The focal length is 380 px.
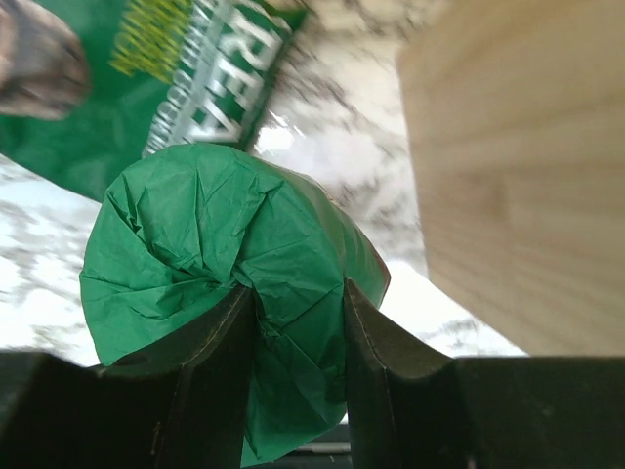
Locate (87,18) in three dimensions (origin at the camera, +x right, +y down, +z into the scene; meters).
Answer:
(-0.141, -0.137, 0.235)

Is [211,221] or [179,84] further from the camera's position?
[179,84]

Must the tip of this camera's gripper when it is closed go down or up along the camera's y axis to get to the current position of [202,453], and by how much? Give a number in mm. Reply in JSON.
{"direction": "down", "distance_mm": 24}

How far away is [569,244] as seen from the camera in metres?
0.158

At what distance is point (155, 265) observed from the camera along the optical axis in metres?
0.130

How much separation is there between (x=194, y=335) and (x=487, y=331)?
0.339m

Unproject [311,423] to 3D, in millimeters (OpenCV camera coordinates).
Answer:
(-1, 62, 128)

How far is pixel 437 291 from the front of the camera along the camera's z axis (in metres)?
0.349

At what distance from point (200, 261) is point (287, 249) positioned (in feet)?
0.099

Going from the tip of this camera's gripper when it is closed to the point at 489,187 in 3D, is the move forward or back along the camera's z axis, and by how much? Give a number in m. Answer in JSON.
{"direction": "forward", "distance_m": 0.059}

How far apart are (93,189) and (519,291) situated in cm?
29.2

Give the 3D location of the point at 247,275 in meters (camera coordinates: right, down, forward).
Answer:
(-0.022, 0.012, 0.127)

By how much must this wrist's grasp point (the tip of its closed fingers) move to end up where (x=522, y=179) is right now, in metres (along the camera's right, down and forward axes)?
(0.104, -0.047, 0.029)

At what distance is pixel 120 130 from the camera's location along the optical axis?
0.270 meters

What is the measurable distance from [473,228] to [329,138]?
0.452 ft

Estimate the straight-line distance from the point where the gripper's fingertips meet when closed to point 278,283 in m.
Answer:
0.025

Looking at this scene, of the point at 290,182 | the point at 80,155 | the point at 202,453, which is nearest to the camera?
the point at 202,453

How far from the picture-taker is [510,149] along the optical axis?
18.3 cm

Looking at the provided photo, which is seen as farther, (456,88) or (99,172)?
(99,172)

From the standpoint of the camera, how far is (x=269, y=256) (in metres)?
0.125

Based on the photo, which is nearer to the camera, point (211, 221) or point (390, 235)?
point (211, 221)

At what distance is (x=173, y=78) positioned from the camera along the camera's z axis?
25.9 cm

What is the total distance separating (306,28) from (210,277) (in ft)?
0.797

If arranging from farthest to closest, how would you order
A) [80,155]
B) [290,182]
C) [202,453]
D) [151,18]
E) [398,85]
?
1. [398,85]
2. [80,155]
3. [151,18]
4. [290,182]
5. [202,453]

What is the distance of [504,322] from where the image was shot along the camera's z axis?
0.742 ft

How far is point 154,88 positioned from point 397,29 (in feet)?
0.631

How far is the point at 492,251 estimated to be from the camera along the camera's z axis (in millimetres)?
221
